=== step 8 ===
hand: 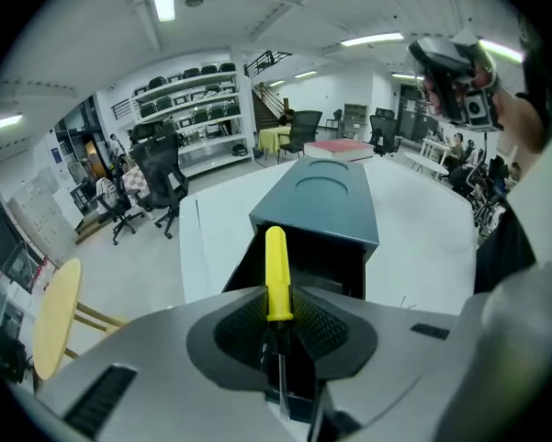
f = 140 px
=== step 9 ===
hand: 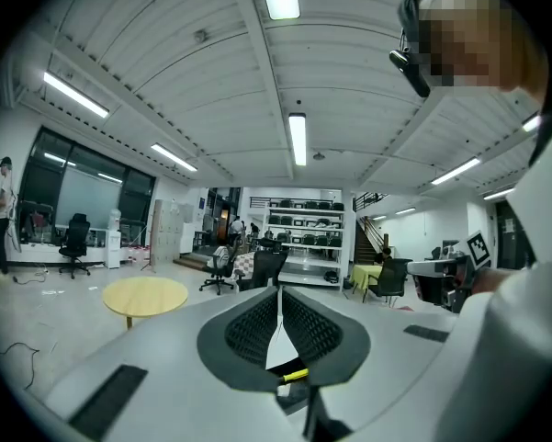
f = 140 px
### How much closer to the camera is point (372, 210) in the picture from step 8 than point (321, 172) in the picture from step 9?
3.27 metres

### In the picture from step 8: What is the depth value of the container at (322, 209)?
0.17 metres

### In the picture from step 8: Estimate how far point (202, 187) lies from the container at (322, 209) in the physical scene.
2.70 metres

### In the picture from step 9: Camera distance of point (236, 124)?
1.99 metres

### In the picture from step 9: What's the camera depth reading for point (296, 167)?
3.35 metres

